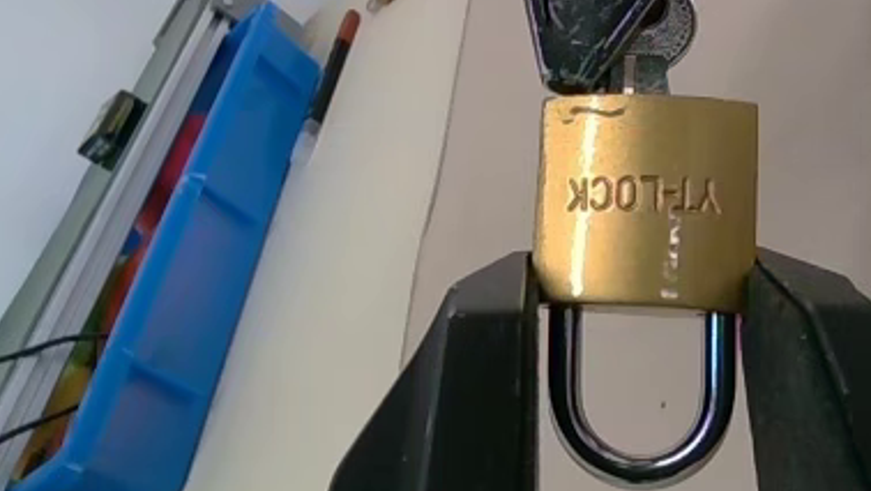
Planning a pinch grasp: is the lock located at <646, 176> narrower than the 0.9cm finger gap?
No
